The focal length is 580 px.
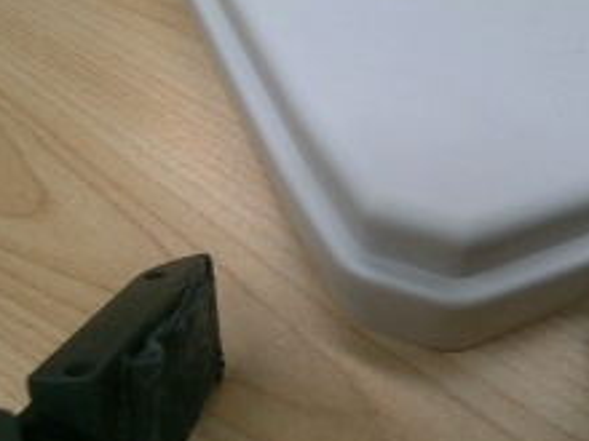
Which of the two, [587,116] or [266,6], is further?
[266,6]

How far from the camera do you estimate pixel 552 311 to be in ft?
0.338

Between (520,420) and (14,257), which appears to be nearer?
(520,420)

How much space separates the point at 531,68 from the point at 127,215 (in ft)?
0.279

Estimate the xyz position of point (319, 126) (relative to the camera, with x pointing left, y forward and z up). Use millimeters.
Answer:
(-5, 98, 16)

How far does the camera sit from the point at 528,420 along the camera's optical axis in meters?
0.096

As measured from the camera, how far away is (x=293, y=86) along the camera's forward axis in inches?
4.11

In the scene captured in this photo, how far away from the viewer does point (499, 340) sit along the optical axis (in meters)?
0.104

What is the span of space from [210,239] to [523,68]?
69mm

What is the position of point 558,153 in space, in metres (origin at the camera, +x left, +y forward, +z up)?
(-0.042, 0.088, 0.011)

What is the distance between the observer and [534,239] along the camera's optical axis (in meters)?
0.087

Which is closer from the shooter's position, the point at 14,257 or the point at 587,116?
the point at 587,116

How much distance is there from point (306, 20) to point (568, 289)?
69 millimetres

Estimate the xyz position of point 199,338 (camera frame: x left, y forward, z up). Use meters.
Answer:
(0.013, 0.084, -0.016)

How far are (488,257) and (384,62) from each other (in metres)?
0.040

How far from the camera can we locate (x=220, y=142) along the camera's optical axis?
0.442 feet

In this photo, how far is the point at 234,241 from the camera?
0.397 feet

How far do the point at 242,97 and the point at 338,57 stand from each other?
2.3 centimetres

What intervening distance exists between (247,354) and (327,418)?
0.75 inches

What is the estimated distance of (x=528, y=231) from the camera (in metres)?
0.086

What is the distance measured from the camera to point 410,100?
0.321 feet
